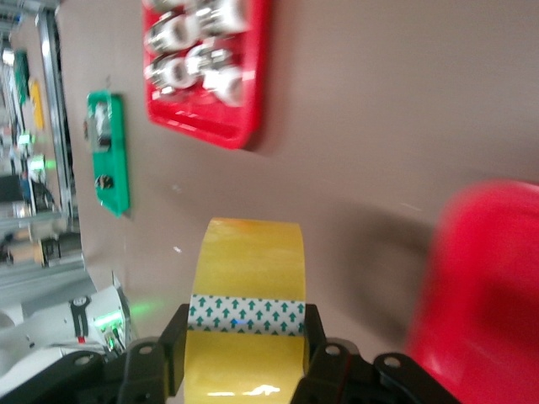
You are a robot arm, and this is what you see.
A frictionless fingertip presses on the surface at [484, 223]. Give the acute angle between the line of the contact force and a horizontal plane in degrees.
27°

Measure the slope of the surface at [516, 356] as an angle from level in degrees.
5°

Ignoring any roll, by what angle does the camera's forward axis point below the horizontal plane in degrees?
38°

